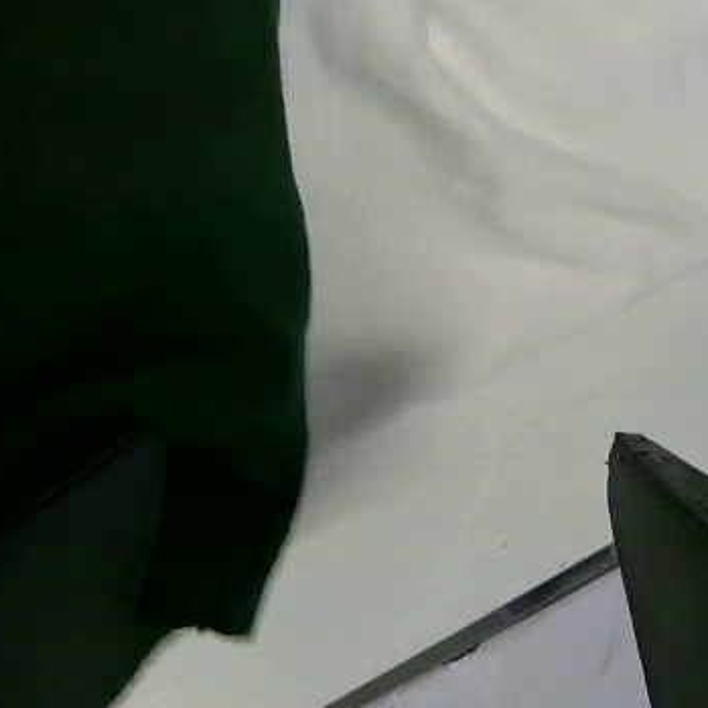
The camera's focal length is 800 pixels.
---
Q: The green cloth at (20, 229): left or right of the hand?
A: left
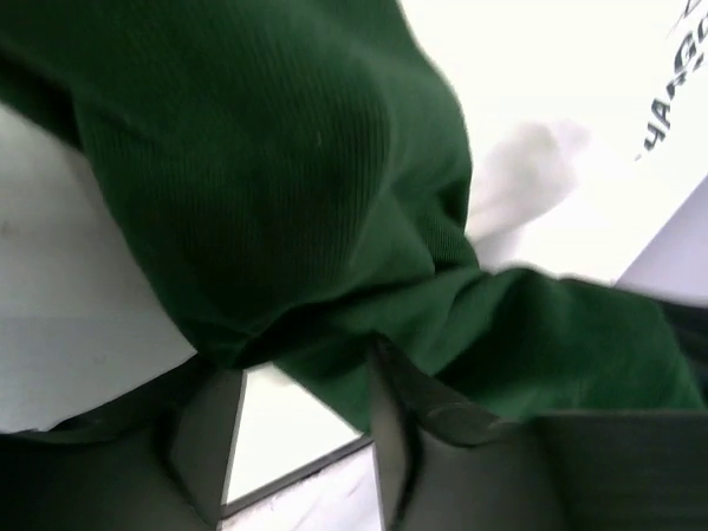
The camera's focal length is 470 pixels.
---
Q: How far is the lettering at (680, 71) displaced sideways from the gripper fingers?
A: right by 204 millimetres
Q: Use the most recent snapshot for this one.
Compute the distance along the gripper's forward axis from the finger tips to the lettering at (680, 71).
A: 175 millimetres
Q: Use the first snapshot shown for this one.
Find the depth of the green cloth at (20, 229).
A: 128 millimetres
